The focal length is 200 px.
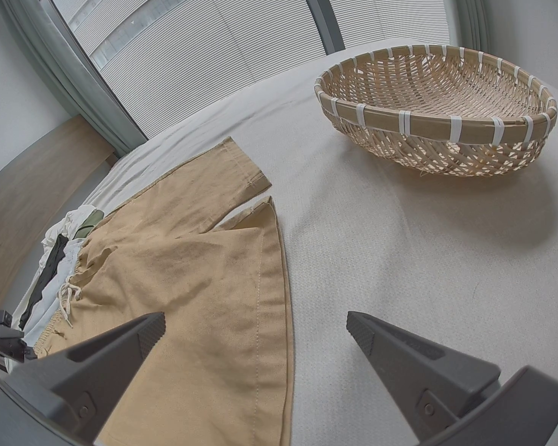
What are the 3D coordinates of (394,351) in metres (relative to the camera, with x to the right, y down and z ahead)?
(0.042, 0.045, 0.058)

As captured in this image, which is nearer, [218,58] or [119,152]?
[218,58]

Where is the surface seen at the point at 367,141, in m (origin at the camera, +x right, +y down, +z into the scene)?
(0.078, -0.070, 0.157)

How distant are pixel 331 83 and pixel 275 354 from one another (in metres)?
0.309

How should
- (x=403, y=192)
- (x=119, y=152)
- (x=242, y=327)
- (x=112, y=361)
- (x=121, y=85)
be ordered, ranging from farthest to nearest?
(x=119, y=152)
(x=121, y=85)
(x=403, y=192)
(x=242, y=327)
(x=112, y=361)

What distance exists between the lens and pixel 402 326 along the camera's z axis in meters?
0.101

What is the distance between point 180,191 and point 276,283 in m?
0.278

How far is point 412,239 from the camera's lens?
5.22 inches

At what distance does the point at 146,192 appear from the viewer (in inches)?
16.29

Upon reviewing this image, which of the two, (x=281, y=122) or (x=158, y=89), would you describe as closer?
(x=281, y=122)

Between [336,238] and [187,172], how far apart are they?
346 mm

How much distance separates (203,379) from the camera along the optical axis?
0.115m

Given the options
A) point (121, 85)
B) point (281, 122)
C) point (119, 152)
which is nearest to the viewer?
point (281, 122)

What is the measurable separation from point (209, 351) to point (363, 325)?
11.0 centimetres

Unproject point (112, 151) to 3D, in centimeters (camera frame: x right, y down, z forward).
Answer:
(-116.8, -50.9, 103.2)

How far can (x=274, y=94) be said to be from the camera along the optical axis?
544 millimetres

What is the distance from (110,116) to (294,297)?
1.523m

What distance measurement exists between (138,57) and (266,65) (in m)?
0.811

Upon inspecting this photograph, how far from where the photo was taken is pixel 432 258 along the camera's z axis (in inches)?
4.66

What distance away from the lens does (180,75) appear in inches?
35.96

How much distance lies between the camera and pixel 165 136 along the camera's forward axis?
2.791 ft

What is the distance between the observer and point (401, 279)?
0.119 meters

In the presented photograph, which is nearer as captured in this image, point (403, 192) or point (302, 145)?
point (403, 192)
